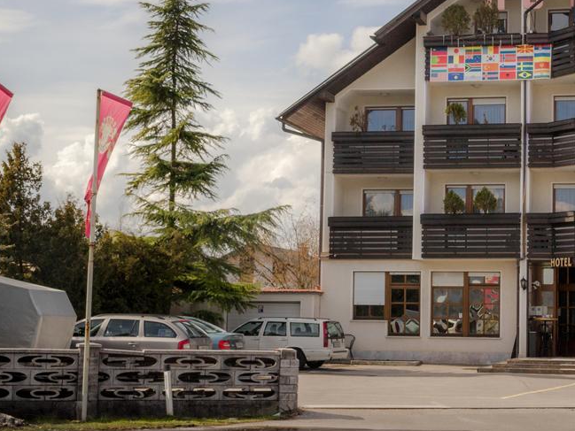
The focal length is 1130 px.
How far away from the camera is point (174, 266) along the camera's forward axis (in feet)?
117

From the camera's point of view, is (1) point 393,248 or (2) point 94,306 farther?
(1) point 393,248

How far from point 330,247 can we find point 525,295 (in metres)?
7.19

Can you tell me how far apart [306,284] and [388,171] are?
97.3 ft

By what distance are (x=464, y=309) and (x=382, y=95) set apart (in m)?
8.64

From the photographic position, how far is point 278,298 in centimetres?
4033

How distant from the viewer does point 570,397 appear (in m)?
23.0

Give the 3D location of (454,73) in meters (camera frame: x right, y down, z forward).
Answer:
(5.89, -5.03, 39.39)

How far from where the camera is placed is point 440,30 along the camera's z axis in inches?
1585

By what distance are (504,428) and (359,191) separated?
85.3ft

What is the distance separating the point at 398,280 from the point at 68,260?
13108 mm

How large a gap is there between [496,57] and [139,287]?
1462 cm

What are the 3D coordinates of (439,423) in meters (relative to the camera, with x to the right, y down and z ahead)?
(2.29, 3.14, 17.07)

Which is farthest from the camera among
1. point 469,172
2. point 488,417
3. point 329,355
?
point 469,172

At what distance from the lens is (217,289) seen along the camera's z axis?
37.9 meters

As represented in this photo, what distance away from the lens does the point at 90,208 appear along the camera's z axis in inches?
691

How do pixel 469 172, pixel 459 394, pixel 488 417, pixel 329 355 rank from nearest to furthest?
pixel 488 417 → pixel 459 394 → pixel 329 355 → pixel 469 172

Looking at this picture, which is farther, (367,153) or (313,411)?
(367,153)

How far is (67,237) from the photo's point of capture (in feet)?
103

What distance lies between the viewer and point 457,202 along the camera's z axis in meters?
39.0

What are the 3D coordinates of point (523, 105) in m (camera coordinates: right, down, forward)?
(8.23, -3.84, 38.94)

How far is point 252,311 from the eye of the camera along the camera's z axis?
39990 mm

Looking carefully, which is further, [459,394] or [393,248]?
[393,248]
